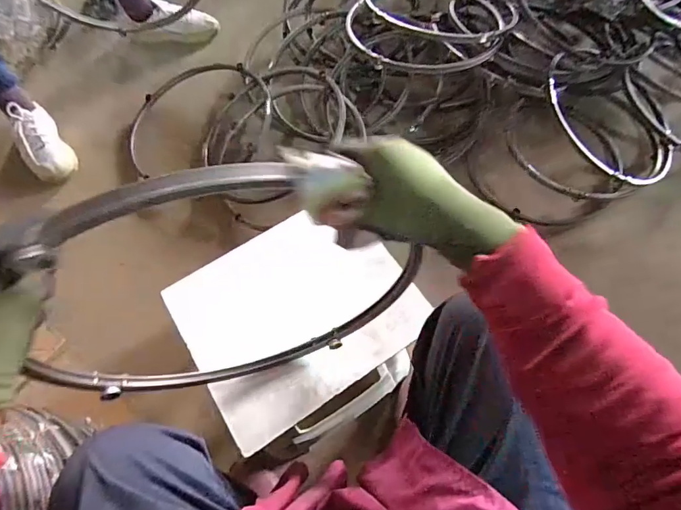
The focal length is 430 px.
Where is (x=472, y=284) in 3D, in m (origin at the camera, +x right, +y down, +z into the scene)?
(0.092, 0.021, 0.286)

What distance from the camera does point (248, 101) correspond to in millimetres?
1176

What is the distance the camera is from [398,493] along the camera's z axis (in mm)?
471

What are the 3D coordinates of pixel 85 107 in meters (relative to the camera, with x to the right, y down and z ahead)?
(-0.746, -0.438, 1.350)

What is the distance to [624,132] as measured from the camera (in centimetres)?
108.1

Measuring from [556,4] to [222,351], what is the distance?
130.6 cm

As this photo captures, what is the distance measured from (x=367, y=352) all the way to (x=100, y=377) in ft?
1.08

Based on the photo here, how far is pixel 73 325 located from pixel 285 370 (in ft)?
2.08

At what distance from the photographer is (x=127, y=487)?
1.394ft

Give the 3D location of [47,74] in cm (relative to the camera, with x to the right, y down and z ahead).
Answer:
(-89.9, -55.9, 142.1)

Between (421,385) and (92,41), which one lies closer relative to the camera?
(421,385)

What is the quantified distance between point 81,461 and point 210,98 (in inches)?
40.57

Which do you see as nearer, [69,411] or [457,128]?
[69,411]

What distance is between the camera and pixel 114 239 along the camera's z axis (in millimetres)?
1031

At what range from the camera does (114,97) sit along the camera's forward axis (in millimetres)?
1368

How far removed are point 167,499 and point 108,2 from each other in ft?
5.00

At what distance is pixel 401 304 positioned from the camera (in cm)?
65.2

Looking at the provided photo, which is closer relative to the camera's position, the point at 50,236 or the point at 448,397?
the point at 50,236

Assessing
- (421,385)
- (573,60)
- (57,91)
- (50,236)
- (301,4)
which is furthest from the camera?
(57,91)

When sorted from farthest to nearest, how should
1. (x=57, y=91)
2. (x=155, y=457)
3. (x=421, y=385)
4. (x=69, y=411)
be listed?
(x=57, y=91) > (x=69, y=411) > (x=421, y=385) > (x=155, y=457)

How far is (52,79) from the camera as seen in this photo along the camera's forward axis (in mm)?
1422

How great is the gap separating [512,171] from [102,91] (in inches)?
49.11

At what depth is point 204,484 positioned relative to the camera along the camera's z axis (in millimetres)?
470
